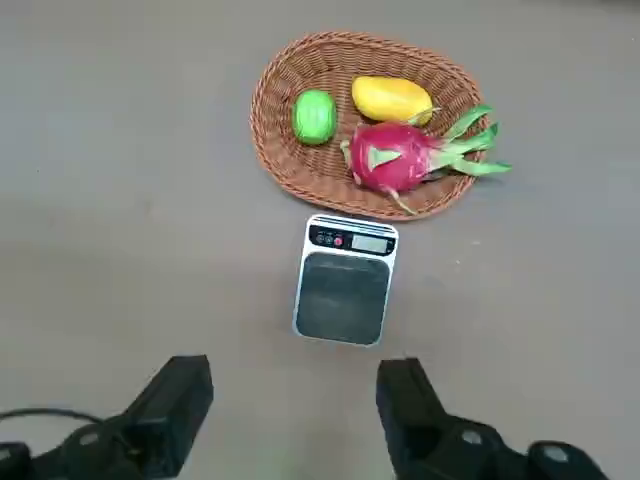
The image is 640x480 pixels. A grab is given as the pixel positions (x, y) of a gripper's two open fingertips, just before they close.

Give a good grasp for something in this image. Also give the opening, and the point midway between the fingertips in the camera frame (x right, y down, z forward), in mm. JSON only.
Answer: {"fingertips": [[286, 127], [343, 110]], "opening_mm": 87, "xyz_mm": [-12, -184, 566]}

